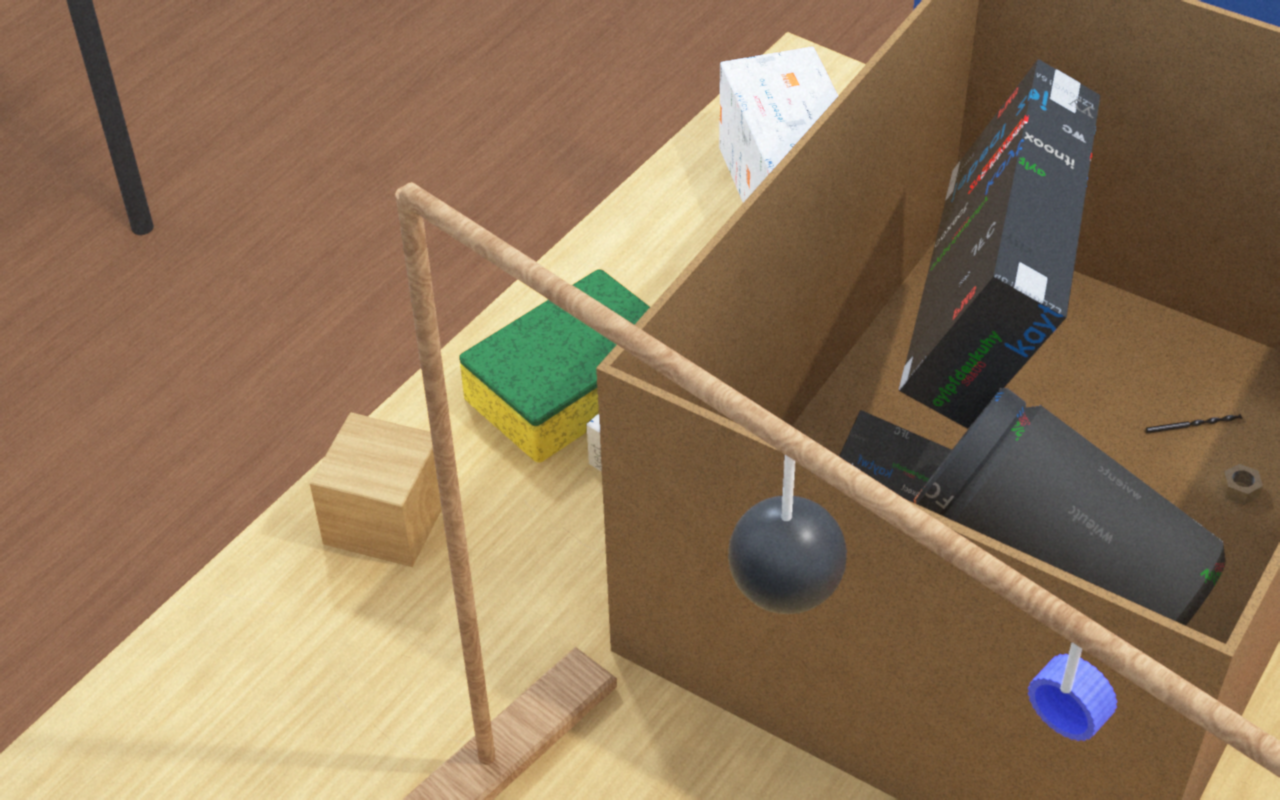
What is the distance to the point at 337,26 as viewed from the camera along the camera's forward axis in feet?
8.936

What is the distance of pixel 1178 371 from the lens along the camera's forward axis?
1.168 m

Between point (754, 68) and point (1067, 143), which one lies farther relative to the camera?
point (754, 68)

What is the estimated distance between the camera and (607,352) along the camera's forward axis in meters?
1.138

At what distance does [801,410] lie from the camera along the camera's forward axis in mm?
1149

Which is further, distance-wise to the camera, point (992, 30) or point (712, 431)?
point (992, 30)

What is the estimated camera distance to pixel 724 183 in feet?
4.249

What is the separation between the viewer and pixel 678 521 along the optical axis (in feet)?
3.032

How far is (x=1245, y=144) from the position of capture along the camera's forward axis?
1.095 metres

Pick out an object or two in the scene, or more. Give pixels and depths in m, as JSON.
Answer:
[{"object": "cap", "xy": [1076, 704], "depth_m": 0.612}]

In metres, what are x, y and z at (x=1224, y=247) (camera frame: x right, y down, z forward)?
(0.345, -0.090, 1.151)

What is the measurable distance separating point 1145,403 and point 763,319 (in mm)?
266

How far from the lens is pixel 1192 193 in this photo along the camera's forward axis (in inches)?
44.80

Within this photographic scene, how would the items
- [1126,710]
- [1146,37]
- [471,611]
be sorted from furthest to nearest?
[1146,37] → [471,611] → [1126,710]

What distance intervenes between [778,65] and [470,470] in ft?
1.133

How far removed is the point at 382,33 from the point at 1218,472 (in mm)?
1824

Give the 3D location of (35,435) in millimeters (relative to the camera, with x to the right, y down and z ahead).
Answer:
(-687, 40, 2215)

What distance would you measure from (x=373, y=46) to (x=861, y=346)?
1650 mm
